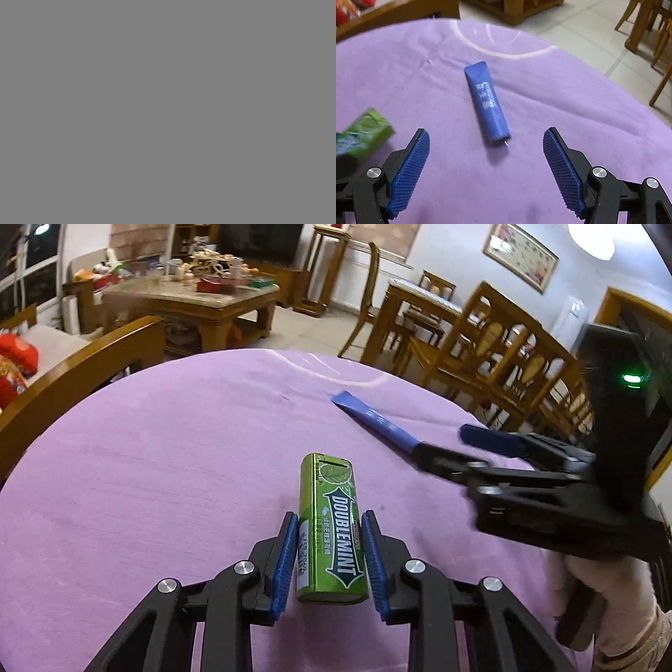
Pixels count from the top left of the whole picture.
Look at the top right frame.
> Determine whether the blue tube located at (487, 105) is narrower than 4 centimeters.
Yes.
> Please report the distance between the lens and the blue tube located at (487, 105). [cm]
About 18.6 centimeters.
